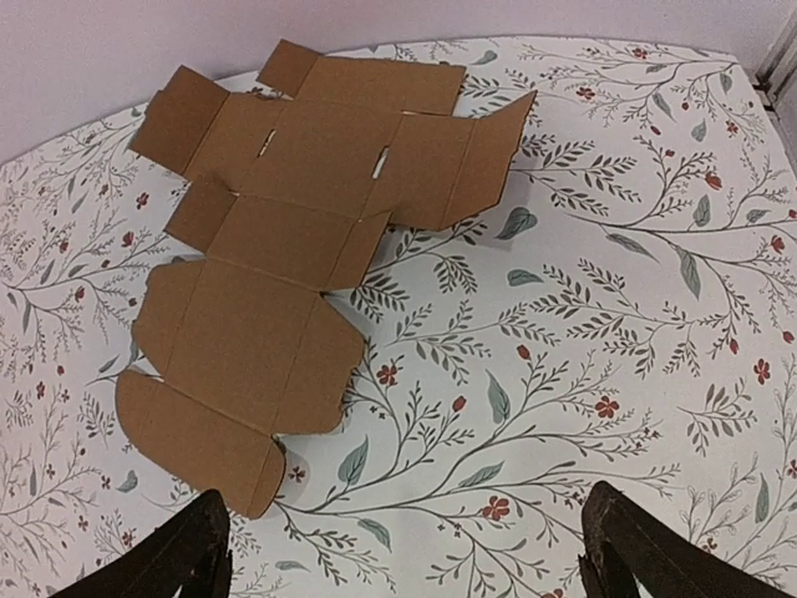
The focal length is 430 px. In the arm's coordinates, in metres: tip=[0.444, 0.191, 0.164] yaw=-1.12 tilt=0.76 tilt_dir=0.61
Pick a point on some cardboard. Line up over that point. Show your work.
Cardboard: at (300, 180)
Going straight down, the gripper lands at: (444, 466)
Error right in the image ≈ -0.101 m
Error up in the image ≈ 0.207 m
Image right, in the arm's axes = (cos(yaw), sin(yaw)) = (cos(-1.12), sin(-1.12)) = (0.436, -0.900)
Image up, in the arm's axes = (-sin(yaw), cos(yaw)) = (0.900, 0.436)
Move = error right * image right + error up * image up = -0.101 * (0.436, -0.900) + 0.207 * (0.900, 0.436) = (0.142, 0.181) m
Goal = tip + move = (0.444, 0.191) + (0.142, 0.181) = (0.586, 0.372) m
Length of the move = sqrt(0.142^2 + 0.181^2) = 0.230 m
Already lined up (within 0.02 m)? 0.230 >= 0.02, so no
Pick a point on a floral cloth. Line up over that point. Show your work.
Floral cloth: at (595, 329)
Going straight down, the gripper lands at: (444, 466)
Error right in the image ≈ 0.100 m
Error up in the image ≈ 0.077 m
Image right, in the arm's axes = (cos(yaw), sin(yaw)) = (cos(-1.12), sin(-1.12)) = (0.436, -0.900)
Image up, in the arm's axes = (-sin(yaw), cos(yaw)) = (0.900, 0.436)
Move = error right * image right + error up * image up = 0.100 * (0.436, -0.900) + 0.077 * (0.900, 0.436) = (0.113, -0.056) m
Goal = tip + move = (0.444, 0.191) + (0.113, -0.056) = (0.557, 0.135) m
Length of the move = sqrt(0.113^2 + (-0.056)^2) = 0.126 m
Already lined up (within 0.02 m)? 0.126 >= 0.02, so no
